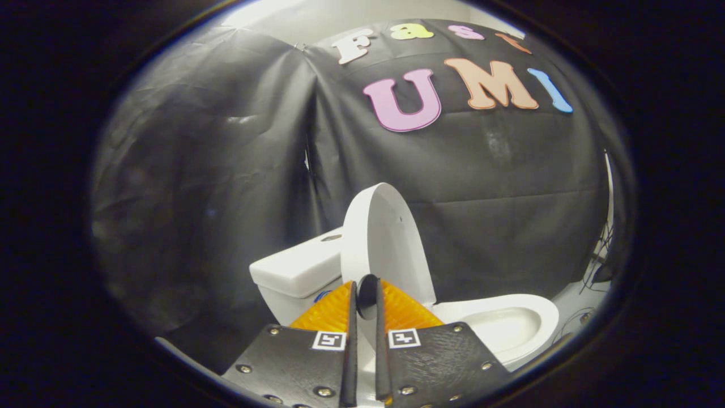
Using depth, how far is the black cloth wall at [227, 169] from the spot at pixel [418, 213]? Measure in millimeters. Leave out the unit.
666

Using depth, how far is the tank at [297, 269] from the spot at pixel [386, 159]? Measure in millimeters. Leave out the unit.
626

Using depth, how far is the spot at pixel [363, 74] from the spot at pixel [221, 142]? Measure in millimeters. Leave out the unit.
726

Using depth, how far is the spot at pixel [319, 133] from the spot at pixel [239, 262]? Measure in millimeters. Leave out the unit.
622

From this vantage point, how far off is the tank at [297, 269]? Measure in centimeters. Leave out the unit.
19.3

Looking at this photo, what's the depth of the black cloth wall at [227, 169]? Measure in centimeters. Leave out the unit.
39.0

